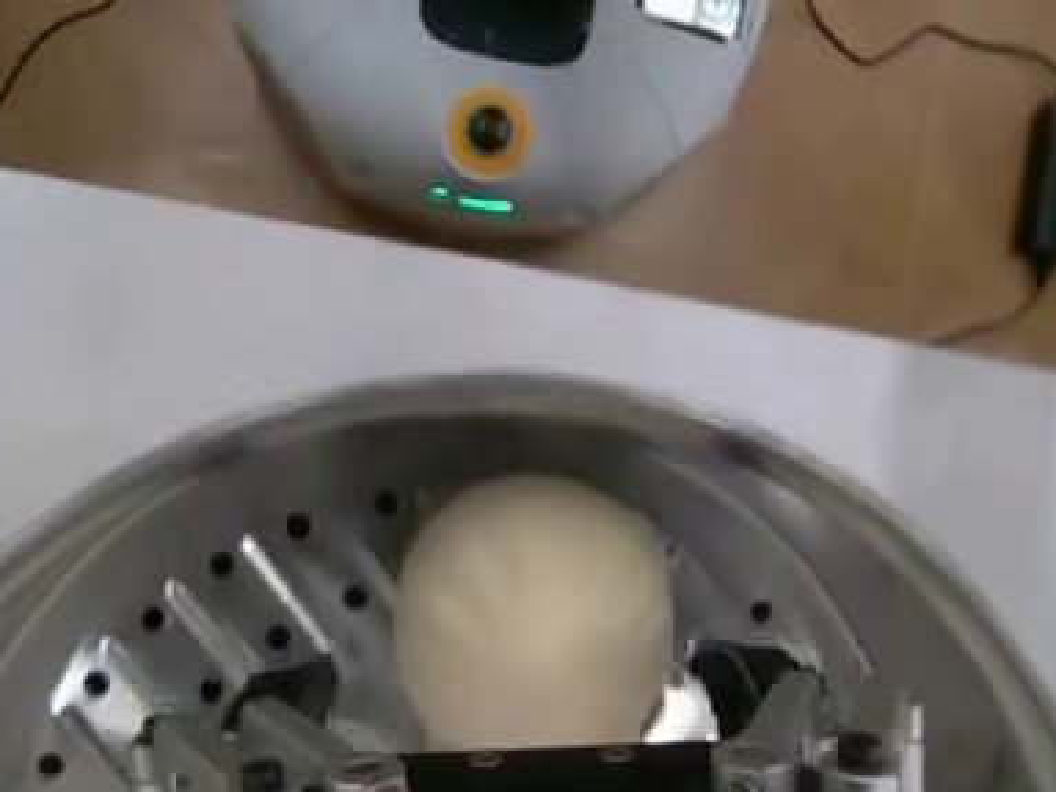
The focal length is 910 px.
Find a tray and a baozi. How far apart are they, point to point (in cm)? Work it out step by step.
Tray: at (78, 735), depth ≈ 24.3 cm
Baozi: at (533, 597), depth ≈ 21.1 cm
Offset in the image plane ≈ 12.7 cm
Depth offset = 24.3 − 21.1 = 3.2 cm
Total distance = √(offset in the image plane² + depth offset²) = √(12.7² + 3.2²) = 13.1 cm
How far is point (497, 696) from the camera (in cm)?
22.5
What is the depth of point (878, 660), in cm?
26.5
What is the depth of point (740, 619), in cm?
26.7
